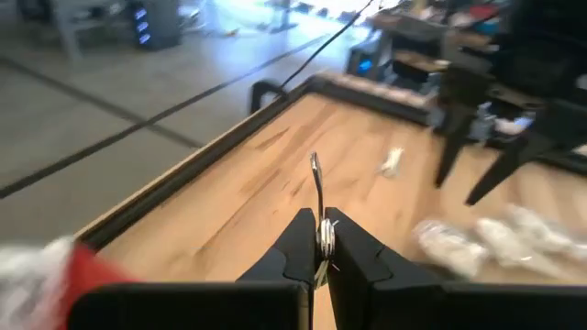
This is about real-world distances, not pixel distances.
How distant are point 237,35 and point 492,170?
4.40m

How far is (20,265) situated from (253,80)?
9.532 feet

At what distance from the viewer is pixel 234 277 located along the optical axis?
0.34 m

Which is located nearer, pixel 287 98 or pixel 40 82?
pixel 287 98

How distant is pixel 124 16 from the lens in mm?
3381

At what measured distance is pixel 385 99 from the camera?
758 millimetres

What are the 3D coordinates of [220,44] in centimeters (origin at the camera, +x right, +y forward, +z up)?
(-94.6, 374.9, 156.4)

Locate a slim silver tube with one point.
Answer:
(317, 178)

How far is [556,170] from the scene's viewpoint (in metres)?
0.60

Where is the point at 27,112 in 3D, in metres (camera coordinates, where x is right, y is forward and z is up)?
(-1.902, 2.083, 0.394)

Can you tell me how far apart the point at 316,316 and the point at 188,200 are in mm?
236

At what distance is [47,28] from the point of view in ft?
10.07

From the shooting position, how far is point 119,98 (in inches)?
93.61

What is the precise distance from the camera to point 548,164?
0.61 meters

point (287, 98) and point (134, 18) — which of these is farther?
point (134, 18)

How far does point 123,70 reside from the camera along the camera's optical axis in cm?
280.9

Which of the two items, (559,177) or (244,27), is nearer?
(559,177)

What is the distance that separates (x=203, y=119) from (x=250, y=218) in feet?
6.59
